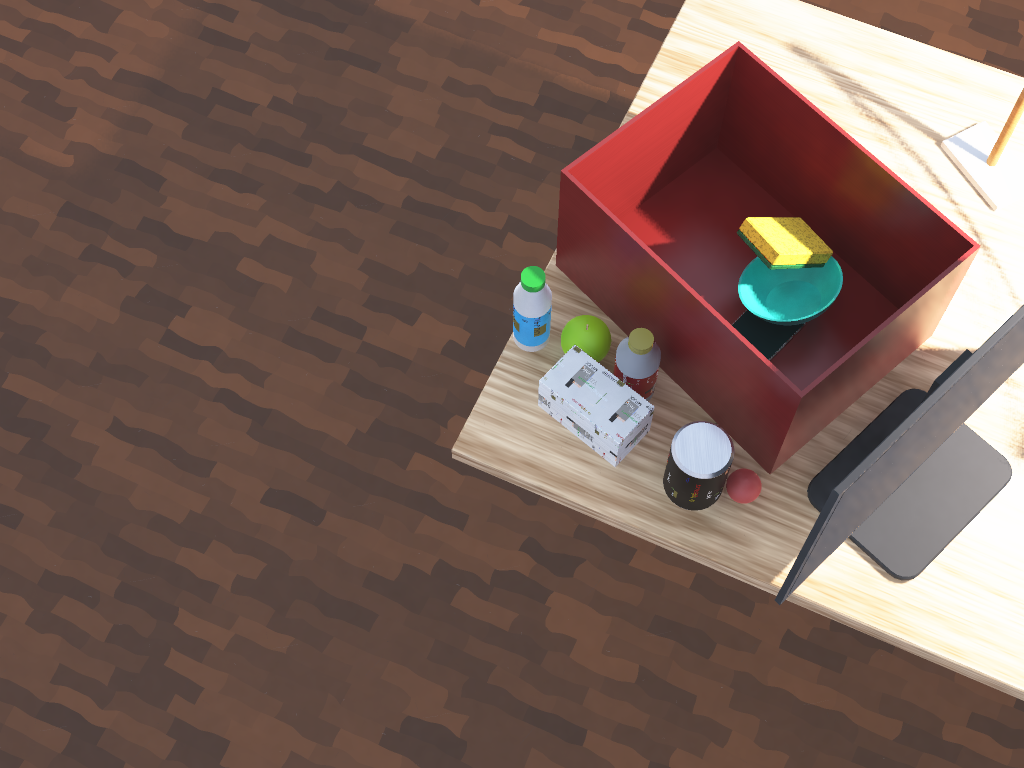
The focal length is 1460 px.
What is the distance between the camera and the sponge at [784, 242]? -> 1.82 metres
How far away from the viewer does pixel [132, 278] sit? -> 2.95 metres
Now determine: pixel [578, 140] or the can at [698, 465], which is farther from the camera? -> pixel [578, 140]
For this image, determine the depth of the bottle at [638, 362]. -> 1.76 metres
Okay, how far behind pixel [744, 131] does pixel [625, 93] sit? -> 1.21 metres
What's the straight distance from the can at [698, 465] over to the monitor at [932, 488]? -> 0.32 metres
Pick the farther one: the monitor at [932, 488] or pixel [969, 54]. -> pixel [969, 54]
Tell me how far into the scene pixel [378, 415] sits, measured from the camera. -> 2.81 metres
